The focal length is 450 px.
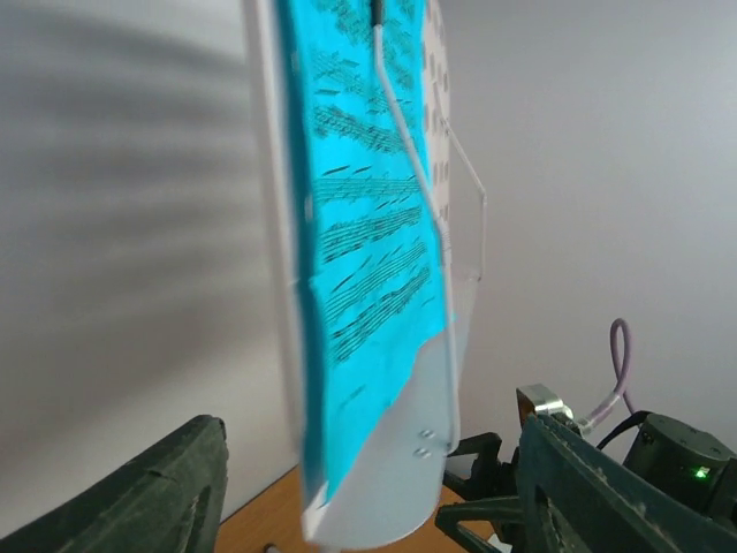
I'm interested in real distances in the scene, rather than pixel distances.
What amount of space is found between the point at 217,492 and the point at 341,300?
0.071 m

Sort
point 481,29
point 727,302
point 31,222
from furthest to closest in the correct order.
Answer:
point 481,29
point 727,302
point 31,222

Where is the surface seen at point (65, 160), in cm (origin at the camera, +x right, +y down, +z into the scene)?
(-29.3, -11.4, 43.6)

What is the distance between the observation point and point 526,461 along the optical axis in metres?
0.090

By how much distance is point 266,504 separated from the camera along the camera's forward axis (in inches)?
31.58

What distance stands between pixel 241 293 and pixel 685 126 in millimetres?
707

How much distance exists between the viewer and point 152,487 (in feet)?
0.214

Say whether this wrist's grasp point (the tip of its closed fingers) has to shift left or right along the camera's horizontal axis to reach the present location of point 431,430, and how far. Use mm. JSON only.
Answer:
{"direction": "right", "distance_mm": 28}

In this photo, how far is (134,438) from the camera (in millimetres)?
572

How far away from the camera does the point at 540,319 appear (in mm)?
830

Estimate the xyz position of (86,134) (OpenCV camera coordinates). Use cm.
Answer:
(-27.8, -14.4, 44.6)

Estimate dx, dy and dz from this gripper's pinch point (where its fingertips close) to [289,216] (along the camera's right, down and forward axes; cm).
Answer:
(-2.2, -5.2, 2.8)

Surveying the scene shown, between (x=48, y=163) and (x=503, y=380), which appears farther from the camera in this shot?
(x=503, y=380)

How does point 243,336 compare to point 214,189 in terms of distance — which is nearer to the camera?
point 214,189

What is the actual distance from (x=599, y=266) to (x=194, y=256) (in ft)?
2.109

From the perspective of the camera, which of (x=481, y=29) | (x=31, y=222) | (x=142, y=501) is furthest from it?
(x=481, y=29)

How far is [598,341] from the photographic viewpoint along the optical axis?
0.777 metres

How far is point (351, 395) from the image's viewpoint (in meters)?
0.159

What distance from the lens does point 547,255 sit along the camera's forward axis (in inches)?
31.66

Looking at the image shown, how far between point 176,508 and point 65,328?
0.488m

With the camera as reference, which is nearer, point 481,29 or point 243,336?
point 243,336

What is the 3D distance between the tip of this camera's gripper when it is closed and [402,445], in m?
0.099

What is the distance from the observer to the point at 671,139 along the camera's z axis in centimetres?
67.3

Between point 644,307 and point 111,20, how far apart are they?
2.690 feet

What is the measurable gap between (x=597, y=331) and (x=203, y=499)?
81.6 cm

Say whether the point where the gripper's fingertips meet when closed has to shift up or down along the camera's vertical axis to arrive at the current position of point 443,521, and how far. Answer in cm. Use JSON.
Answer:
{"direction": "down", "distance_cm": 13.4}

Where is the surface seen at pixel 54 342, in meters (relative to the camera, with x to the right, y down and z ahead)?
(-0.323, 0.068, 0.464)
